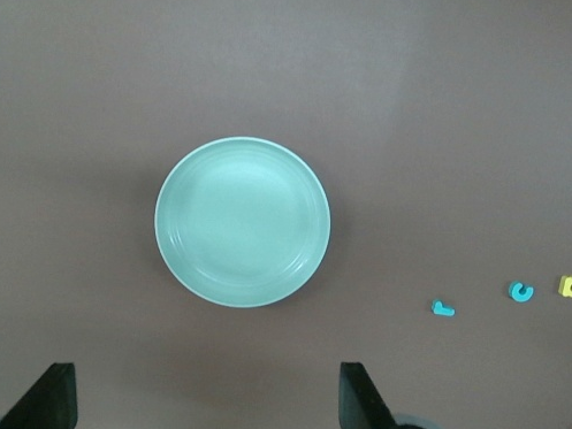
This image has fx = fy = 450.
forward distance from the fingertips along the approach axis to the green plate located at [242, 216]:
360 millimetres
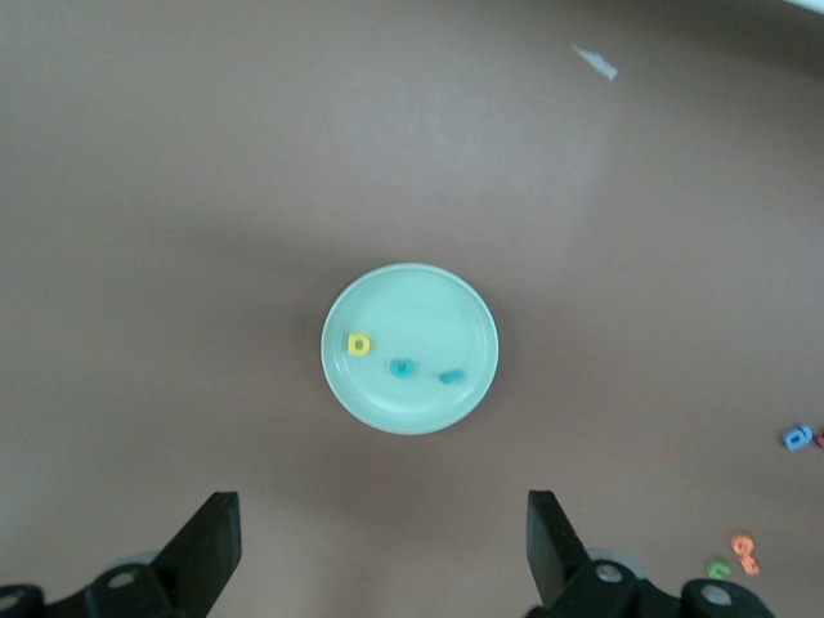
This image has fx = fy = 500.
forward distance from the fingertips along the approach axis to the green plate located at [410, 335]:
412 millimetres
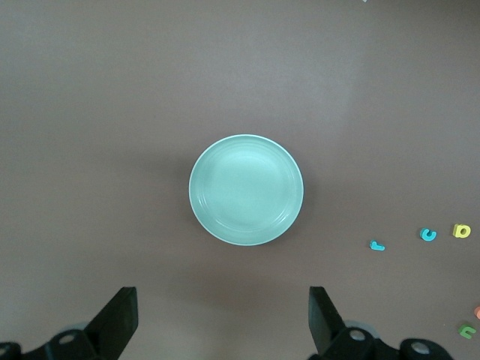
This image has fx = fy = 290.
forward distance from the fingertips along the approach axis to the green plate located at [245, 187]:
360 millimetres
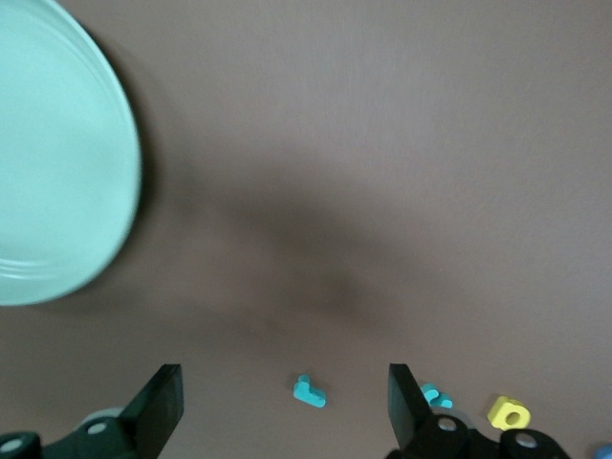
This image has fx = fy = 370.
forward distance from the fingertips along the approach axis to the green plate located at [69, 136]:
81 millimetres
